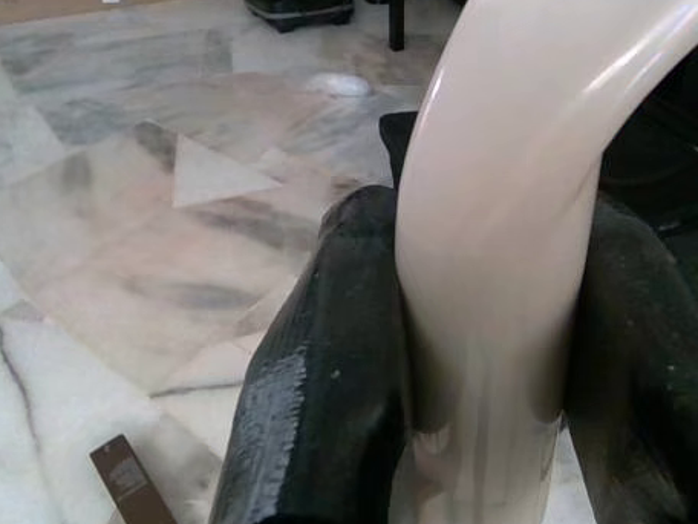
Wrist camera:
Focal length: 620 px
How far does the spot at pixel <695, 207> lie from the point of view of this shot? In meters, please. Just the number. 0.791
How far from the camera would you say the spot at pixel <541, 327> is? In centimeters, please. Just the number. 6.5
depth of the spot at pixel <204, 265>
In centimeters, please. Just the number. 109.0
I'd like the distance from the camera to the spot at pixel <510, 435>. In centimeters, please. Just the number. 7.7
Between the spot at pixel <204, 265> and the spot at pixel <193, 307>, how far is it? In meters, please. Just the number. 0.092
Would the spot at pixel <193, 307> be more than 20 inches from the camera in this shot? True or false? true
